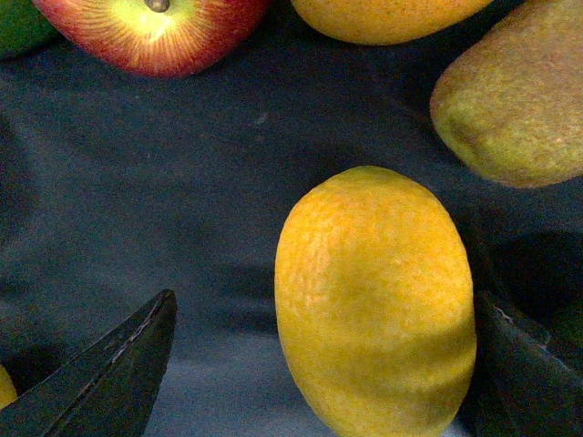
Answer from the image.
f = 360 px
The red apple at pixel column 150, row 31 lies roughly 93 mm from the fingertips.
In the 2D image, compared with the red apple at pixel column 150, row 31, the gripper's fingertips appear lower.
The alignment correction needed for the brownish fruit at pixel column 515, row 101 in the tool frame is 52 mm to the right and 50 mm up.
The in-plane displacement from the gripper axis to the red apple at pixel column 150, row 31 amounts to 49 mm to the left and 66 mm up.
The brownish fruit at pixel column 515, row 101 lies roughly 76 mm from the fingertips.
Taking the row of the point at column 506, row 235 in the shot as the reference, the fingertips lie below it.
